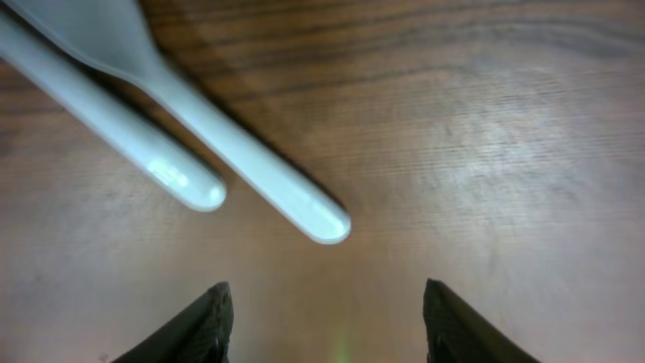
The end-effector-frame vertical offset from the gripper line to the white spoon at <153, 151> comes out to 24 mm up.
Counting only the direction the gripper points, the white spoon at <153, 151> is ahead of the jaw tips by 60 mm.
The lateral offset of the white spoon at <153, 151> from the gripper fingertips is 72 mm to the left.
